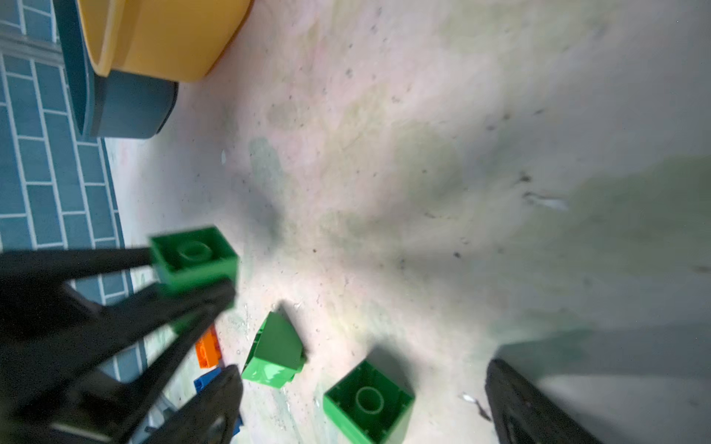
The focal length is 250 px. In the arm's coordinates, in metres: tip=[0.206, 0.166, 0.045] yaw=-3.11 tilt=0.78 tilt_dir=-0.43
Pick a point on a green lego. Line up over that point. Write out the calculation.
Green lego: pixel (366, 404)
Spot straight below the gripper: (404, 336)
Error right in the picture: about -0.011 m
Error up in the picture: about -0.030 m
Picture right, in the arm's axes = (cos(yaw), sin(yaw)) = (cos(-3.11), sin(-3.11)) = (-1.000, -0.032)
Picture up, in the arm's axes = (-sin(yaw), cos(yaw)) = (0.032, -1.000)
Move = error right * picture right + error up * picture up = -0.011 * (-1.000, -0.032) + (-0.030) * (0.032, -1.000) = (0.010, 0.030) m
Goal = tip + move = (0.206, 0.166) + (0.010, 0.030) = (0.216, 0.196) m
Length of the move = sqrt(0.010^2 + 0.030^2) = 0.032 m
Lined up before the move (within 0.02 m)? 0.032 >= 0.02, so no
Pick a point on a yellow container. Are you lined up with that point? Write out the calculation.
Yellow container: pixel (164, 39)
Spot straight below the gripper: (404, 336)
Error right in the picture: about -0.149 m
Error up in the picture: about 0.152 m
Picture right, in the arm's axes = (cos(yaw), sin(yaw)) = (cos(-3.11), sin(-3.11)) = (-1.000, -0.032)
Picture up, in the arm's axes = (-sin(yaw), cos(yaw)) = (0.032, -1.000)
Move = error right * picture right + error up * picture up = -0.149 * (-1.000, -0.032) + 0.152 * (0.032, -1.000) = (0.154, -0.147) m
Goal = tip + move = (0.206, 0.166) + (0.154, -0.147) = (0.360, 0.019) m
Length of the move = sqrt(0.154^2 + (-0.147)^2) = 0.213 m
Lined up (within 0.02 m)? 0.213 >= 0.02, so no
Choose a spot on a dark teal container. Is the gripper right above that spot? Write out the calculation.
Dark teal container: pixel (122, 105)
Spot straight below the gripper: (404, 336)
Error right in the picture: about -0.284 m
Error up in the picture: about 0.140 m
Picture right, in the arm's axes = (cos(yaw), sin(yaw)) = (cos(-3.11), sin(-3.11)) = (-1.000, -0.032)
Picture up, in the arm's axes = (-sin(yaw), cos(yaw)) = (0.032, -1.000)
Move = error right * picture right + error up * picture up = -0.284 * (-1.000, -0.032) + 0.140 * (0.032, -1.000) = (0.288, -0.131) m
Goal = tip + move = (0.206, 0.166) + (0.288, -0.131) = (0.494, 0.035) m
Length of the move = sqrt(0.288^2 + (-0.131)^2) = 0.316 m
Lined up (within 0.02 m)? 0.316 >= 0.02, so no
